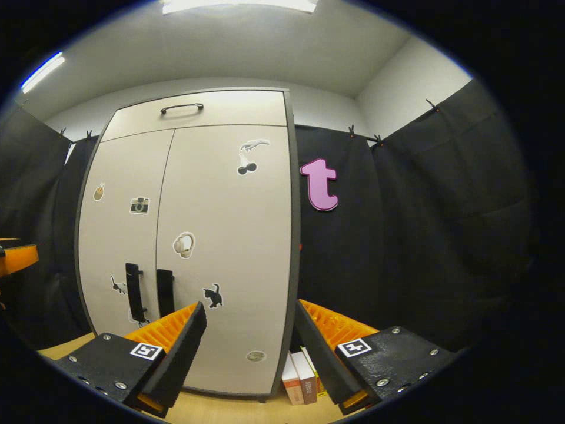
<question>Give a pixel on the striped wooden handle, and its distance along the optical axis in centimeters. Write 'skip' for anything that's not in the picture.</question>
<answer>skip</answer>
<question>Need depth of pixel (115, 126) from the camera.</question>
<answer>32.6 cm</answer>
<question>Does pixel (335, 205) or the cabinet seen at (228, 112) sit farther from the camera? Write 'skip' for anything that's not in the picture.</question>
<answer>pixel (335, 205)</answer>
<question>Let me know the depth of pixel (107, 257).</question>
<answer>26.3 cm</answer>
